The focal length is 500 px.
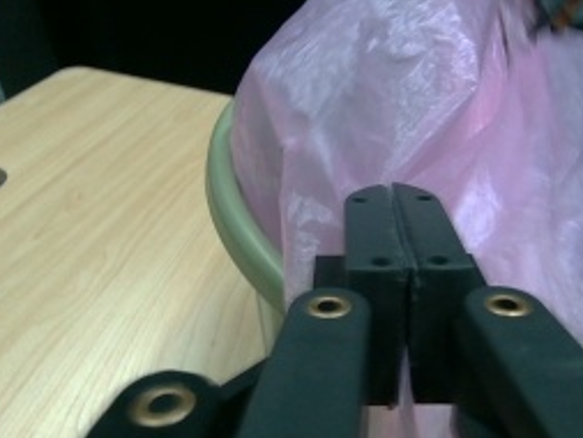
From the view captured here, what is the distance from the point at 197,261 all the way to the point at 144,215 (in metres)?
0.08

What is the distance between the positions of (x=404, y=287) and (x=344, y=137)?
67 mm

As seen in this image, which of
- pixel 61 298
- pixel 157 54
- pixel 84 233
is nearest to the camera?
pixel 61 298

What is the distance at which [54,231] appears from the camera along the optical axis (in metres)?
0.44

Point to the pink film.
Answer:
[436,84]

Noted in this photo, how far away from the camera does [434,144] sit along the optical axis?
137mm

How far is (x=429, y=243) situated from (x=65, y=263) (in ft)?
1.25

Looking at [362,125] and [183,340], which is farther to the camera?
[183,340]

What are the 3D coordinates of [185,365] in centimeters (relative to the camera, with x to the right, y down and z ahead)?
(-6.9, 9.7, 34.0)

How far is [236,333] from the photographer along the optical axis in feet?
1.18

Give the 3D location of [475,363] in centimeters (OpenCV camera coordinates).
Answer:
(2.6, 2.0, 6.7)

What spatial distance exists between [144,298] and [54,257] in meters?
0.09

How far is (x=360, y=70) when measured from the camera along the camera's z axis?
0.16m

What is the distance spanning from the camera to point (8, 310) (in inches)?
14.76

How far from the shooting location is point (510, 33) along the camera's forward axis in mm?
195

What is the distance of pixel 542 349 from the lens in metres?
0.06

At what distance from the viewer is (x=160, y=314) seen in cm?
37.2

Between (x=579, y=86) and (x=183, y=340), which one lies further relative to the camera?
(x=183, y=340)
